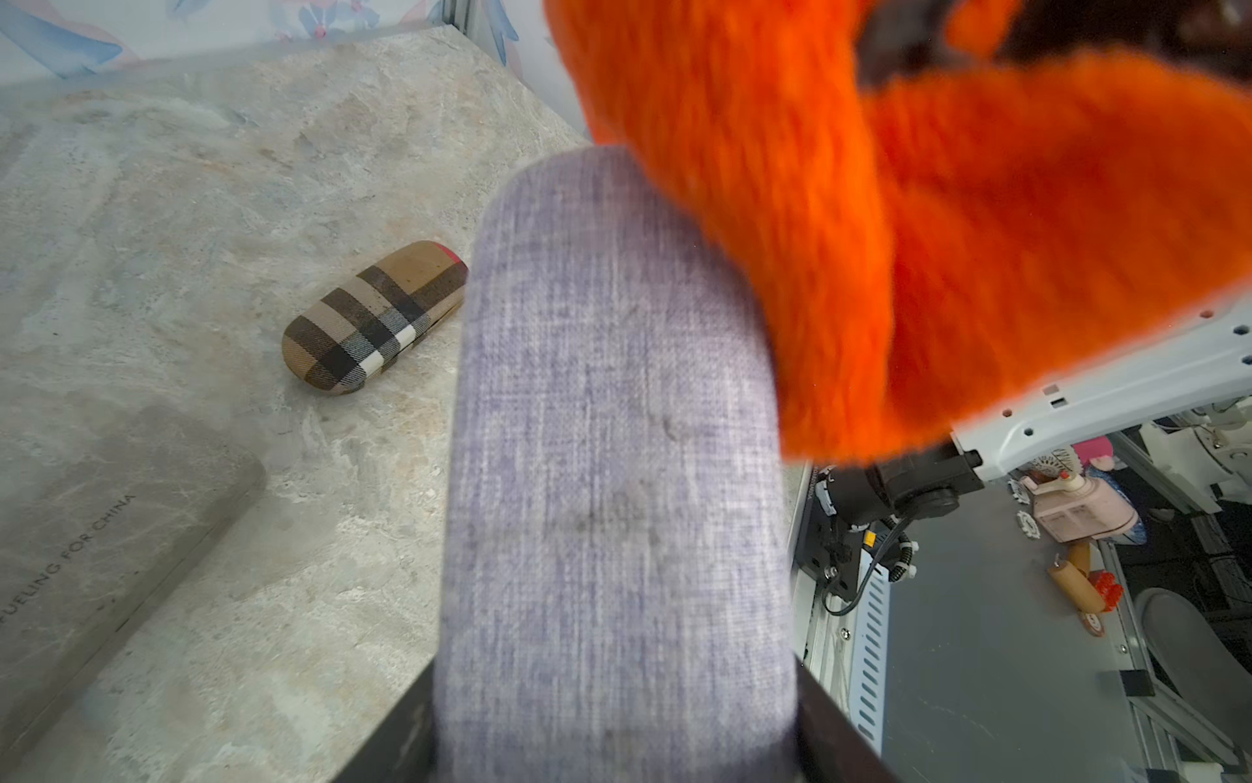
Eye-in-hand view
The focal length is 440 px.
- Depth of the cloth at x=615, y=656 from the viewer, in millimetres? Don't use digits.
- sixty-three millimetres
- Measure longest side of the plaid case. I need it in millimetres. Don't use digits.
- one hundred fifty-two millimetres
